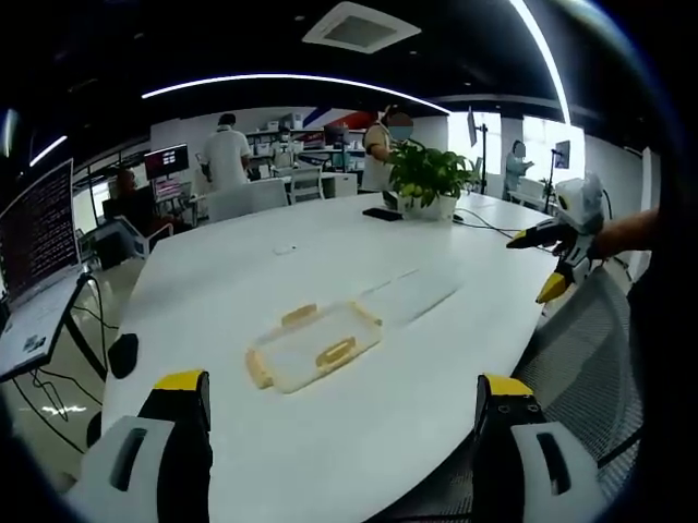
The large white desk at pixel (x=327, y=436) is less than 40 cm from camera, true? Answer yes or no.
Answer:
yes
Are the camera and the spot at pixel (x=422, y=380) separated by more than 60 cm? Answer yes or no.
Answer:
no
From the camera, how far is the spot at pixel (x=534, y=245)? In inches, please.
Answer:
11.1 in
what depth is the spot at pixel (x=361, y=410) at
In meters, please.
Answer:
0.223 m
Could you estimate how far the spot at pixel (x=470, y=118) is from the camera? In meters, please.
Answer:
1.599 m
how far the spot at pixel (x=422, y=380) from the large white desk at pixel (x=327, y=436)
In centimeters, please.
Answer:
13.4 cm
